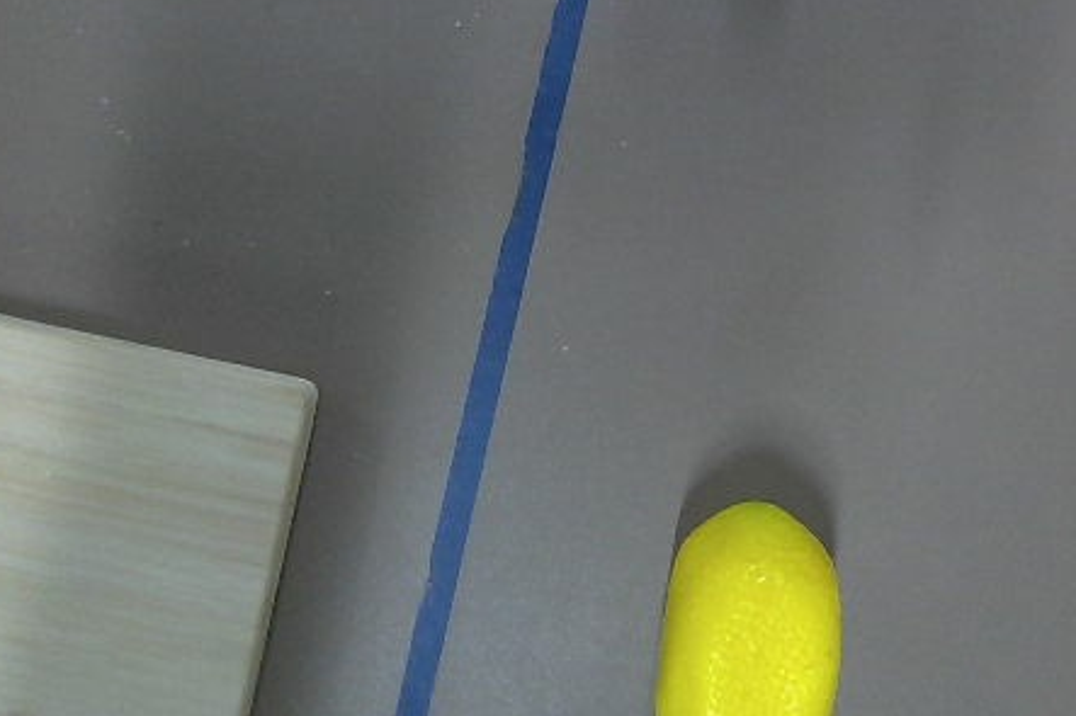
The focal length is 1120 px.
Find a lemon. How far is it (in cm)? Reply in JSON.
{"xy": [751, 615], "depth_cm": 31.9}
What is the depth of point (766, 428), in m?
0.36
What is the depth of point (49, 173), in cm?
35.4
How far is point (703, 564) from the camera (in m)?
0.33
